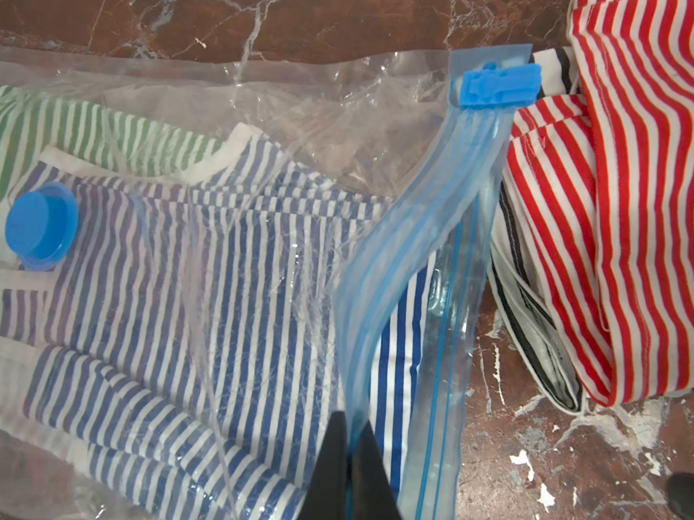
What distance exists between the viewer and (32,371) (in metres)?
0.19

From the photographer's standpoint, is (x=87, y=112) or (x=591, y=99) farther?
(x=87, y=112)

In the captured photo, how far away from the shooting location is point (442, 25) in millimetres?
218

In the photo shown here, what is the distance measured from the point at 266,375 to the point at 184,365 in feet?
0.17

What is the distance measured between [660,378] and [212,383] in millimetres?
239

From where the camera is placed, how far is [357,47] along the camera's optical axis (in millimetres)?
220

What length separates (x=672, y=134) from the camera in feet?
0.48

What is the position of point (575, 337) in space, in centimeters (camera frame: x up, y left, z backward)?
(-3.9, -12.3, -16.0)

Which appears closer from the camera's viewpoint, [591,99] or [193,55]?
[591,99]

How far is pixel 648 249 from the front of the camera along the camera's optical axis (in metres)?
0.15

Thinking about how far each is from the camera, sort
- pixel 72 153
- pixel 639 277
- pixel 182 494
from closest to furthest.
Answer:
1. pixel 639 277
2. pixel 182 494
3. pixel 72 153

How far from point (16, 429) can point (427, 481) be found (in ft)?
0.87

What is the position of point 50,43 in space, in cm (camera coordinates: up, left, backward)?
(16.5, 24.0, -23.9)

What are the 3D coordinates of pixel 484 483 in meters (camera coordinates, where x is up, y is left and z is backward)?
(-0.128, -0.083, -0.181)

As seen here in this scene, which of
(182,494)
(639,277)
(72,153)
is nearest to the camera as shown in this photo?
(639,277)

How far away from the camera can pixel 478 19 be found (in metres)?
0.22

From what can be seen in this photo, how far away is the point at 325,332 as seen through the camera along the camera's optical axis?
0.18 m

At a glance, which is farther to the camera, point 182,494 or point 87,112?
point 87,112

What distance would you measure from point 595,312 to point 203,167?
25.2 cm

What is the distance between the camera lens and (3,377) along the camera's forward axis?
7.85 inches

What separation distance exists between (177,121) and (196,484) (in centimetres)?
22.4

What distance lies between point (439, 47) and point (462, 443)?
25.5 cm

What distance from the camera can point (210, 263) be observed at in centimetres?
19.0
